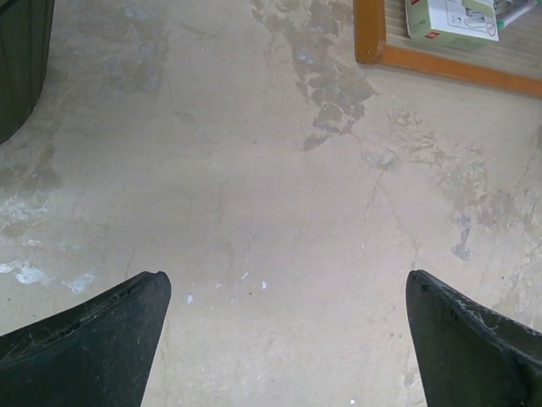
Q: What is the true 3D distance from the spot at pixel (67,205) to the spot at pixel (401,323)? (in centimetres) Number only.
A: 36.1
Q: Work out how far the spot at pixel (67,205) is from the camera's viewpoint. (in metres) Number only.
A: 0.353
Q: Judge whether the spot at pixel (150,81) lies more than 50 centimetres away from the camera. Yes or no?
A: No.
